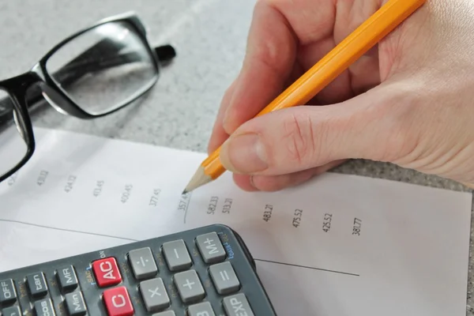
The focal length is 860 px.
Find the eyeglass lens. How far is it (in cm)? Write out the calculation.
Pixel: (103, 67)
Endpoints: (52, 78), (152, 58)
Span in pixels = √((152 - 52)² + (78 - 58)²) = 102 px
Physical span ≈ 4.7 cm
Depth = focal length · physical span / span in pixels = 860 · 4.7 / 102 = 39.6 cm
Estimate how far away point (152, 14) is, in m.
0.431
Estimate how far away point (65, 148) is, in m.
0.358
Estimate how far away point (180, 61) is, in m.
0.404
